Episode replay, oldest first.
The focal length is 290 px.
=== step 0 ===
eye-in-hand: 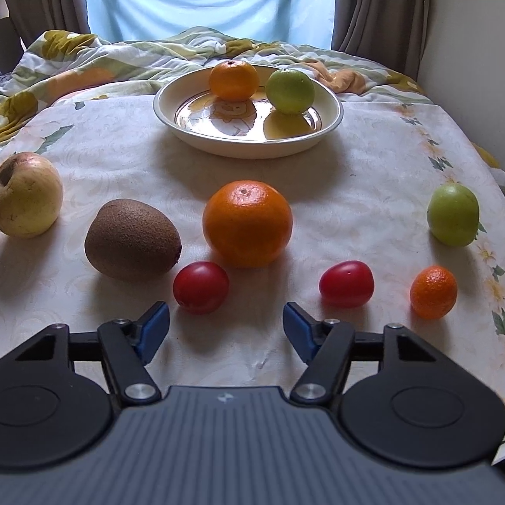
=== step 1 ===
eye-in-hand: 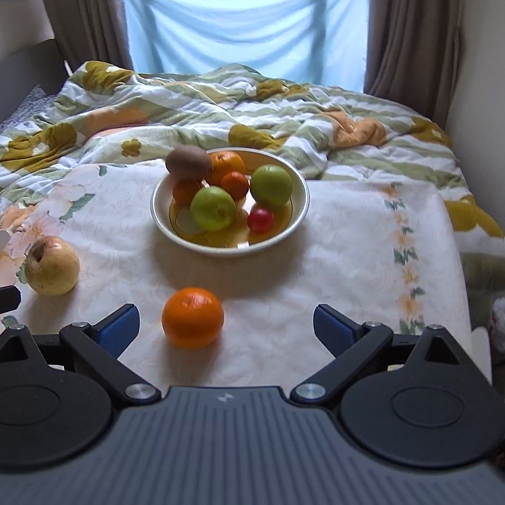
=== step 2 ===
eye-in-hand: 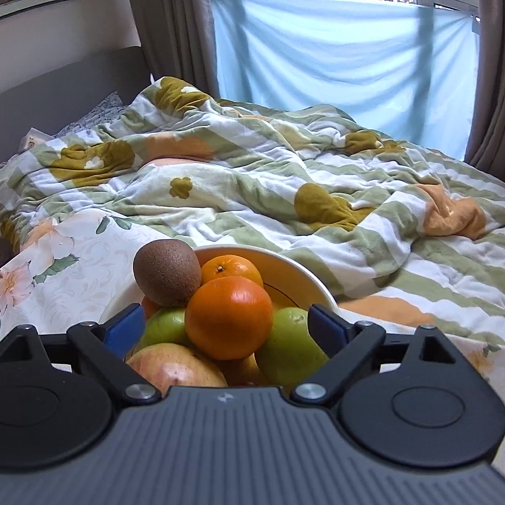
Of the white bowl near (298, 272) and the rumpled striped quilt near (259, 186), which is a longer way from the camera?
the rumpled striped quilt

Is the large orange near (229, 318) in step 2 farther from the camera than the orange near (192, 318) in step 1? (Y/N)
N

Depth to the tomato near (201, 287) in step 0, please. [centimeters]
15.5 centimetres

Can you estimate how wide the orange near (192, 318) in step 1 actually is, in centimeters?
5.6 centimetres

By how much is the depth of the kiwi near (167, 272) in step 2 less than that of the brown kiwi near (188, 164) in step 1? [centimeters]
13.1 centimetres

